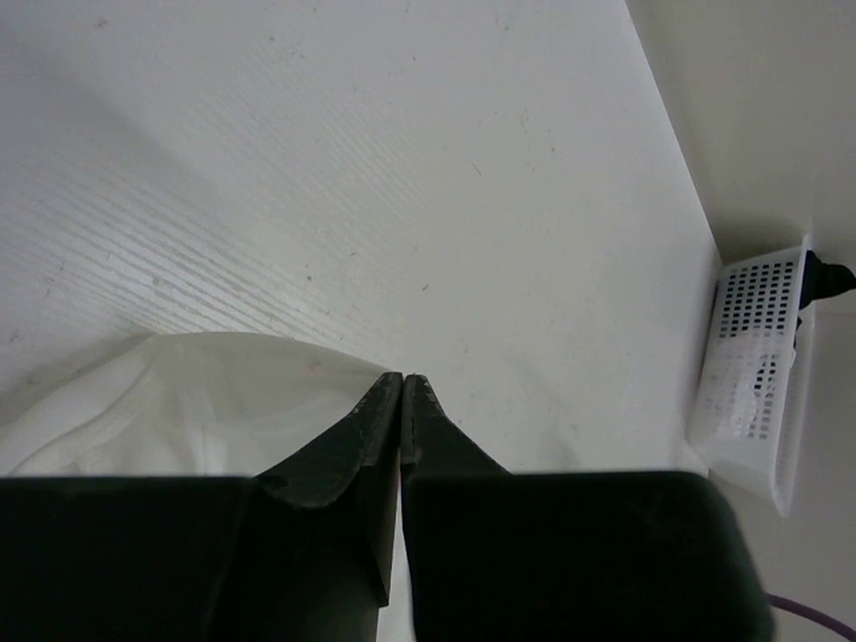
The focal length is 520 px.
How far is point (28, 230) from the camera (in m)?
0.160
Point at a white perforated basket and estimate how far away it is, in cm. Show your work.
Position in the image: (753, 388)
Endpoints: (738, 483), (770, 254)
Size in pixels = √((770 - 738)² + (483 - 254)²) = 231 px
Physical size ≈ 31.5 cm
Depth = focal length · physical size / size in pixels = 520 · 31.5 / 231 = 70.9 cm
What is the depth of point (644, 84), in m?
0.513
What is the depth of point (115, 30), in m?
0.173
